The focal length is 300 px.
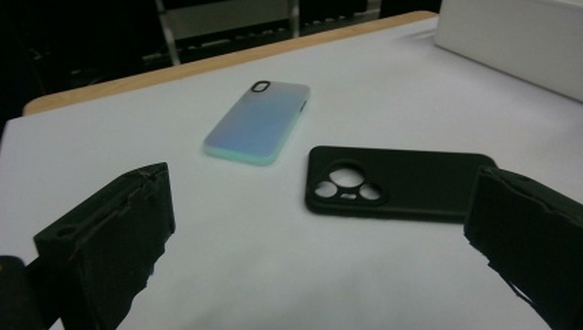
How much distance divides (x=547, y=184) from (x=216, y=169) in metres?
0.288

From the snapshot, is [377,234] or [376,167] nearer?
[377,234]

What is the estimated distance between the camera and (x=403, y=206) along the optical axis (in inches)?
8.80

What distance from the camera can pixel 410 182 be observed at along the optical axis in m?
0.242

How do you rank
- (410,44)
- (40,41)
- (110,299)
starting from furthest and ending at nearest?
(40,41)
(410,44)
(110,299)

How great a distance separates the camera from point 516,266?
0.075 metres

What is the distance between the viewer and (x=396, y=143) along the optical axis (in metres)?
0.297

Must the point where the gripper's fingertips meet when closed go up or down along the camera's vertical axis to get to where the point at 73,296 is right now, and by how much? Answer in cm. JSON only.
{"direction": "down", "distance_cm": 1.7}

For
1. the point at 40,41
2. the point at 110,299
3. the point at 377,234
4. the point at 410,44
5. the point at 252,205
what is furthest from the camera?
the point at 40,41

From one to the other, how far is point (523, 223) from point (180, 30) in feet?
5.890

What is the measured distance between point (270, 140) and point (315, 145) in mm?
45

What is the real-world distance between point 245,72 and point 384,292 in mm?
344

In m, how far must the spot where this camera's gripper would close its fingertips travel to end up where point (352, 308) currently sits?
0.107

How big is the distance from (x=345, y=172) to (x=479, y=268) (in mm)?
117

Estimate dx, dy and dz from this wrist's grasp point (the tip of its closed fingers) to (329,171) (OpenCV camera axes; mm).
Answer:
(22, -3, 141)

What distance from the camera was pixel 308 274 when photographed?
19.7cm

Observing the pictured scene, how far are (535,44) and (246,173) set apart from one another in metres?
0.379

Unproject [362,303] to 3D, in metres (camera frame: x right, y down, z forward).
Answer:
(0.043, 0.084, 0.182)

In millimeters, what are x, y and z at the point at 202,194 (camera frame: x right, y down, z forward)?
(-75, 25, 252)

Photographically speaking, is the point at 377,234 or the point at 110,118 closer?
the point at 377,234

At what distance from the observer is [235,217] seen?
232mm

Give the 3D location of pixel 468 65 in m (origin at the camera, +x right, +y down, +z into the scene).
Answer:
(0.254, -0.144, 0.427)

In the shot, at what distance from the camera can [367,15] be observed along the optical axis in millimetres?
2547

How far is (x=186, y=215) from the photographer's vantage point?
23.5 cm

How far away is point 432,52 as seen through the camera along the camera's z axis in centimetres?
46.3

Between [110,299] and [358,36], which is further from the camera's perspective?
[358,36]

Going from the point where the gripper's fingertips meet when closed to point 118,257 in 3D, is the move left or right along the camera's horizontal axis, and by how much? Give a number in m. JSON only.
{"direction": "left", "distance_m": 0.047}
